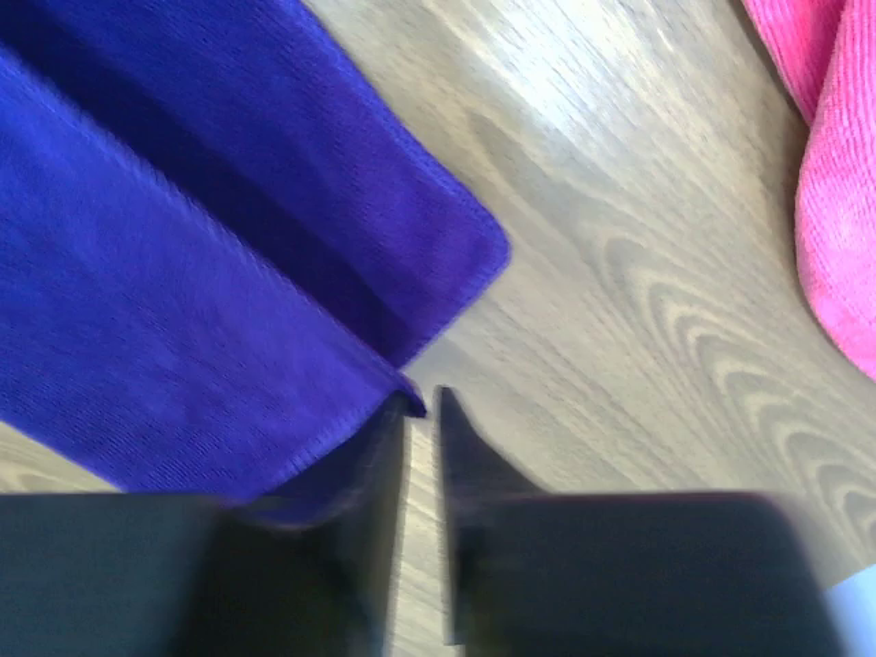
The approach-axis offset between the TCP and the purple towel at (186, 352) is two centimetres.
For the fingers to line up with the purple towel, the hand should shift seven centimetres left.
